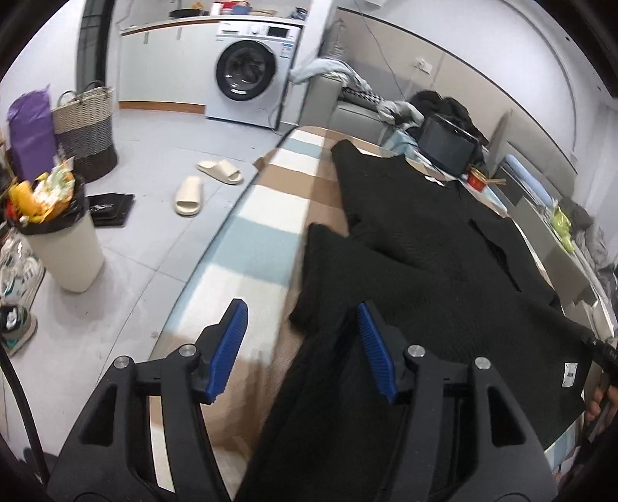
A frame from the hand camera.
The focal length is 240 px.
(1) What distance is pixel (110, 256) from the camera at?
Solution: 66.2 centimetres
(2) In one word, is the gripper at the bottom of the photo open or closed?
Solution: Open
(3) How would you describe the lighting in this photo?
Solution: The room is brightly and fairly evenly lit.
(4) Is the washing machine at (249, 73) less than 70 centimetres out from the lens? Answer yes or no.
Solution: no
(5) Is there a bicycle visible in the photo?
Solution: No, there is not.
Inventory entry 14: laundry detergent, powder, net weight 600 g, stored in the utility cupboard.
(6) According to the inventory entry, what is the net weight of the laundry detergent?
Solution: 600 g
